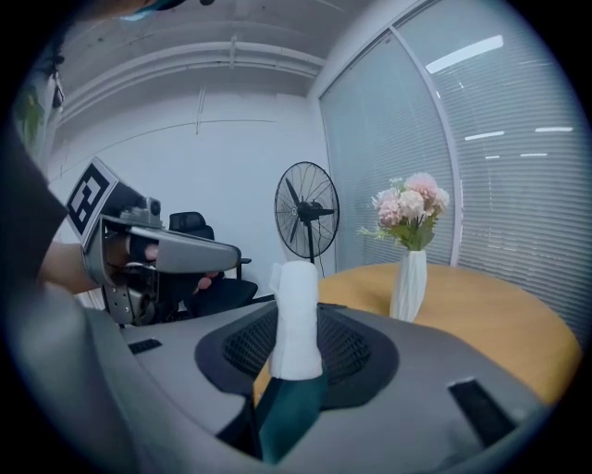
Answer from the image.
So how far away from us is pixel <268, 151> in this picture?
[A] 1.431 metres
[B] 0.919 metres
A
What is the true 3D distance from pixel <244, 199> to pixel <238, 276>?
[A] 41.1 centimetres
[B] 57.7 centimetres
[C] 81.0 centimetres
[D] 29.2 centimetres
C
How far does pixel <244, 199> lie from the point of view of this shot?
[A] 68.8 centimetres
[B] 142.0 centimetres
B
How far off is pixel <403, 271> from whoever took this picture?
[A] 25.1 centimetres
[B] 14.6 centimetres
A
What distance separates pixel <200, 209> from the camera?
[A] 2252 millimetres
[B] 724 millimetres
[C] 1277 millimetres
C
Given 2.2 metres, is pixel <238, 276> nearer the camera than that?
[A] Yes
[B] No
A
